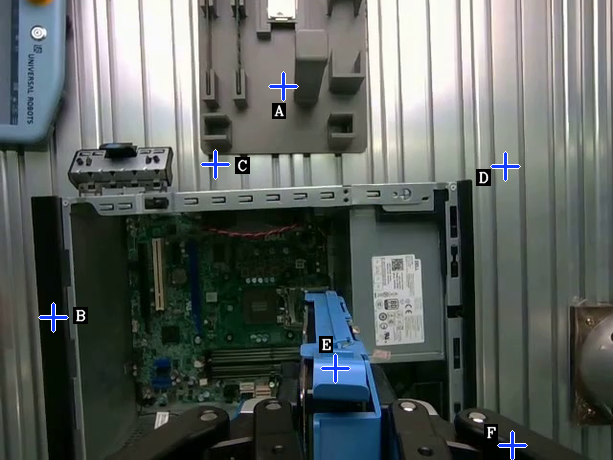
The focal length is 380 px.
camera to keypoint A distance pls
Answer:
about 468 millimetres
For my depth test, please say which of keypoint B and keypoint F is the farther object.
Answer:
keypoint B
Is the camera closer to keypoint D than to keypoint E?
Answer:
no
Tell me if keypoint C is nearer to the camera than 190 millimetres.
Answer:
no
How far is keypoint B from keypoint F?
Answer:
about 331 millimetres
